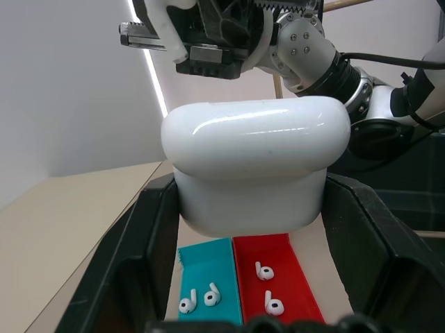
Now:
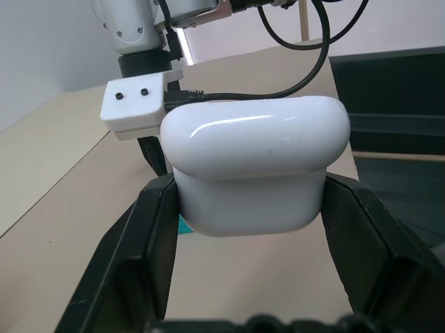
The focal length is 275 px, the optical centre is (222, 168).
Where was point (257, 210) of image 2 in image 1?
moved
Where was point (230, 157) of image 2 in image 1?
moved
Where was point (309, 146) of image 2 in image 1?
moved
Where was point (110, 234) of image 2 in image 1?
on the gripper
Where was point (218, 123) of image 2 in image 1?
moved
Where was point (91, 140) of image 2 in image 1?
[84, 244]
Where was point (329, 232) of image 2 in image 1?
on the gripper
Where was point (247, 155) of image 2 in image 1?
moved
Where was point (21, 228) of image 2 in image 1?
out of view
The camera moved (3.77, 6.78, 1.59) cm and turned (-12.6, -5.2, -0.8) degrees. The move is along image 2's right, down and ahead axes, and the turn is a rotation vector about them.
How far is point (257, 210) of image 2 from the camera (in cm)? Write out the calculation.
Match in image 1: it moved, so can't triangulate
Estimated depth ≈ 8.8 cm
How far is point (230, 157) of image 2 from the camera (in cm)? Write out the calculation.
Match in image 1: it moved, so can't triangulate
Estimated depth ≈ 7.2 cm
